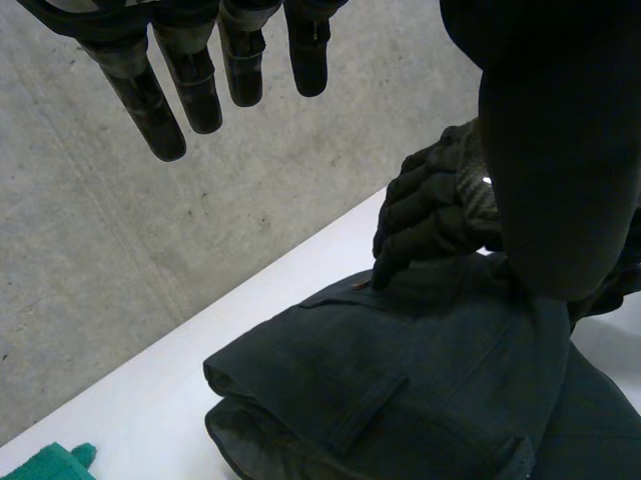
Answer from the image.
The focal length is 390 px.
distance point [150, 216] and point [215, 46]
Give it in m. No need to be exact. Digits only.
0.31
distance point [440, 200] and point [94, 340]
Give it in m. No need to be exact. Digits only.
0.56
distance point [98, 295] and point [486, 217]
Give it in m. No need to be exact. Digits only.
0.57
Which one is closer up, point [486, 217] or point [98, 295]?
point [486, 217]
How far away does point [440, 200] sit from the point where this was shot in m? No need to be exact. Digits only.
0.20
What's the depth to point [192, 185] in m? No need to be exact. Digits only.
0.65
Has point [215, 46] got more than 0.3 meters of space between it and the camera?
yep
